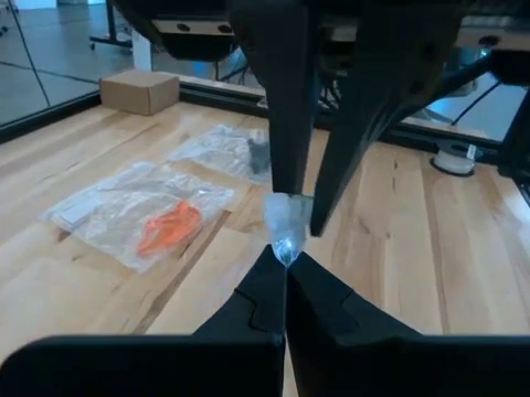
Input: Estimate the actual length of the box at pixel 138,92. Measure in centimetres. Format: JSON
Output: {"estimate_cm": 14.2}
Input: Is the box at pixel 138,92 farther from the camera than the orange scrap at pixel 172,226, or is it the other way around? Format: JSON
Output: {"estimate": "box"}
